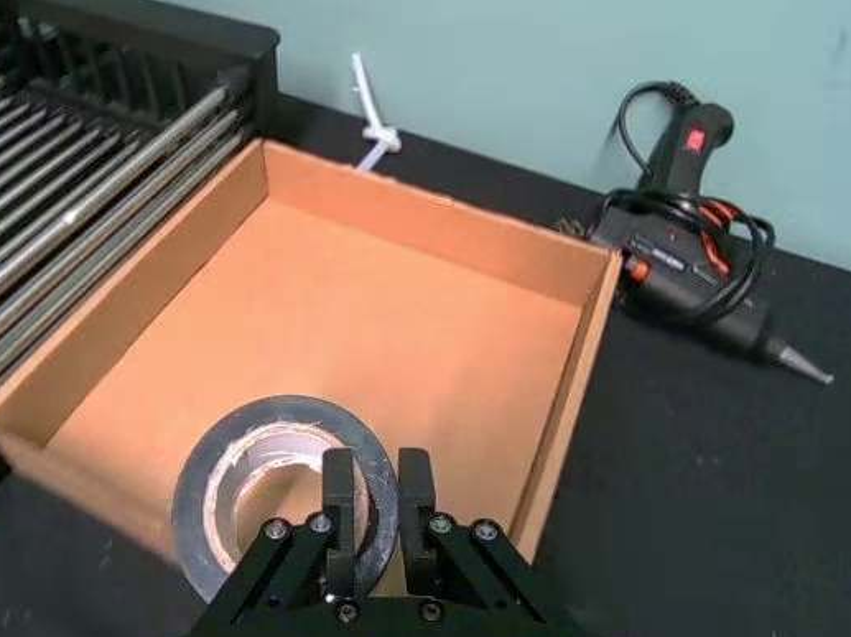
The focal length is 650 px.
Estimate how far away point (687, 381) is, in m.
0.298
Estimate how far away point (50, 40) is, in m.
0.422
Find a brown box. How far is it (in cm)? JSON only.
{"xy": [310, 277], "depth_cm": 34.2}
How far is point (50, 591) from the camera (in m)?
0.234
